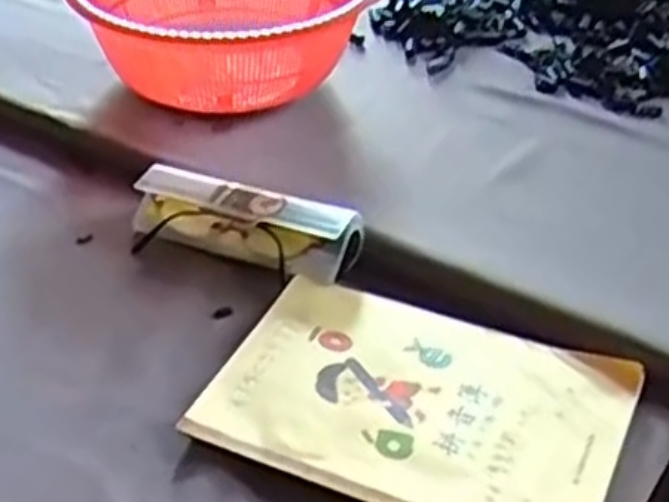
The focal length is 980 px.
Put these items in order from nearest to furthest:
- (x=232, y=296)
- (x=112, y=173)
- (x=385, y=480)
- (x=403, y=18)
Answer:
(x=385, y=480) < (x=232, y=296) < (x=112, y=173) < (x=403, y=18)

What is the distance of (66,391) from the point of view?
0.538 m

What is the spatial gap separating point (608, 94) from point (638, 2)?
0.519ft

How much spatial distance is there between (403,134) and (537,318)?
0.726ft

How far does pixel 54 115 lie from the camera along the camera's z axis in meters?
0.779

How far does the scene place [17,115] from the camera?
786 mm

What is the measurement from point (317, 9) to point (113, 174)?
261 millimetres

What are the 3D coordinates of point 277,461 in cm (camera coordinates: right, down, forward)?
(-2.9, 10.6, 49.1)

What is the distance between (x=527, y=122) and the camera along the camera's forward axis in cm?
75.6

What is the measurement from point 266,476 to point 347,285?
6.39 inches

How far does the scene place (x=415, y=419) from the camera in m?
0.518

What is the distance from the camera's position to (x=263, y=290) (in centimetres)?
61.3

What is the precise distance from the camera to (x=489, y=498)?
18.82 inches

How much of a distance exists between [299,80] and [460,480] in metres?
0.392

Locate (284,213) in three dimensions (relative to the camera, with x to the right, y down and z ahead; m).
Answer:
(-0.032, -0.024, 0.626)

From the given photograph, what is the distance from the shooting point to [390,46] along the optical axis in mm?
892

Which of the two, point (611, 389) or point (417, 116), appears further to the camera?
point (417, 116)

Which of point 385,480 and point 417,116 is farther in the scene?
point 417,116

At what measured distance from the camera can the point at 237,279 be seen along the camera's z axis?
62.6cm

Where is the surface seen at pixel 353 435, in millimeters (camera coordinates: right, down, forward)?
(10, 96, 507)

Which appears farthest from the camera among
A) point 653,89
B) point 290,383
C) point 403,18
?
point 403,18

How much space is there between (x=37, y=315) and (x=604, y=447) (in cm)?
33.3

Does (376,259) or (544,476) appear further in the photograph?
(376,259)
